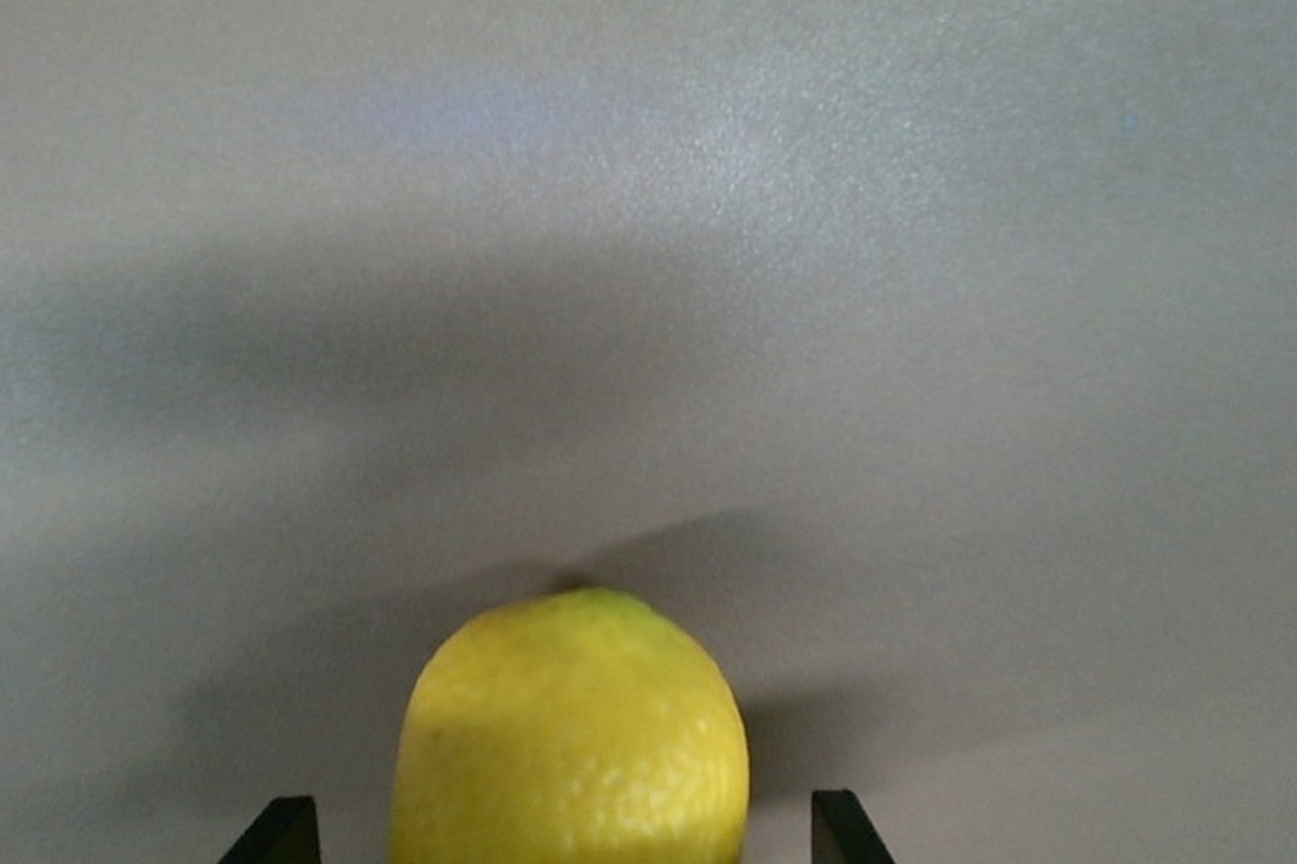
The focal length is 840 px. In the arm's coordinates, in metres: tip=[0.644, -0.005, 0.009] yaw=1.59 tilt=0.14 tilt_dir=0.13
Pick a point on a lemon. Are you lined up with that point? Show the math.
Lemon: pixel (570, 793)
Going straight down, the gripper lands at: (567, 804)
Gap right in the picture ~ 0.003 m
Gap up in the picture ~ 0.027 m
Picture right, in the arm's axes = (cos(yaw), sin(yaw)) = (cos(1.59), sin(1.59)) = (-0.019, 1.000)
Picture up, in the arm's axes = (-sin(yaw), cos(yaw)) = (-1.000, -0.019)
Move = gap right * picture right + gap up * picture up = 0.003 * (-0.019, 1.000) + 0.027 * (-1.000, -0.019) = (-0.027, 0.002) m
Target = tip + move = (0.644, -0.005) + (-0.027, 0.002) = (0.617, -0.003) m
Distance to move = sqrt((-0.027)**2 + 0.002**2) = 0.027 m
Lined up (within 0.02 m)? 0.027 >= 0.02, so no
